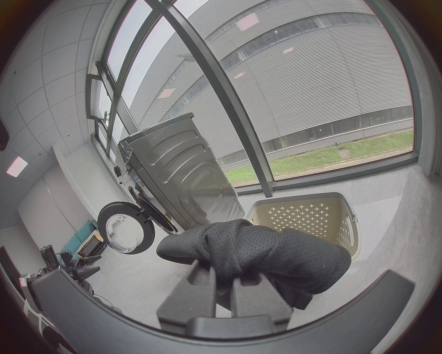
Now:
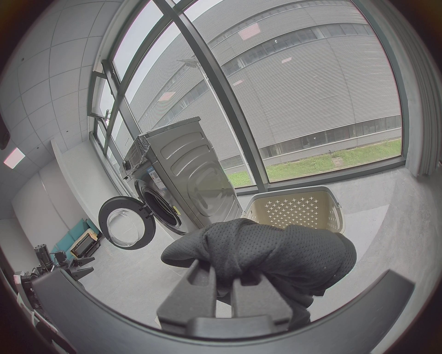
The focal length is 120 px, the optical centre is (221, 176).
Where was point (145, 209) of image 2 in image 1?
[142, 214]
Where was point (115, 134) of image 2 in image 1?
[116, 134]
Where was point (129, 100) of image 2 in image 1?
[129, 100]
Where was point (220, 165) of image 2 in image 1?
[218, 164]
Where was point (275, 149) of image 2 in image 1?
[280, 142]
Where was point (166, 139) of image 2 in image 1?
[152, 141]
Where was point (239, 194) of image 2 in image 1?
[242, 193]
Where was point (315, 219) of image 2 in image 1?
[325, 227]
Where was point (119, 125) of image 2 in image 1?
[120, 125]
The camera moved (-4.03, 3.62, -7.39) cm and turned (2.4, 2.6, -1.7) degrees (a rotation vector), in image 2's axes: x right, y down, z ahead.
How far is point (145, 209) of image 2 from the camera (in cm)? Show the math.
In image 1: (142, 214)
Lens distortion: too large to triangulate
Depth by eye ≈ 76.5 cm
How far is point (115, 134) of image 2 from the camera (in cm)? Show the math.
In image 1: (116, 134)
Lens distortion: too large to triangulate
Depth by eye ≈ 204.0 cm
